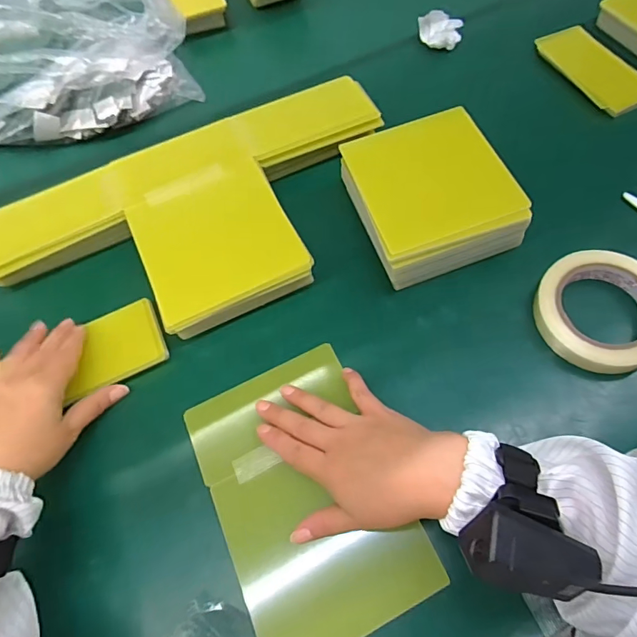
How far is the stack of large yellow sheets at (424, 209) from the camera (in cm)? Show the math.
Opposite edges: (362, 220), (507, 167)
Actual size ≈ 15.1 cm
Apparent size = √((507 - 362)² + (220 - 167)²) = 154 px
Focal length ≈ 440 px
Depth = focal length · actual size / apparent size = 440 · 15.1 / 154 = 43.1 cm
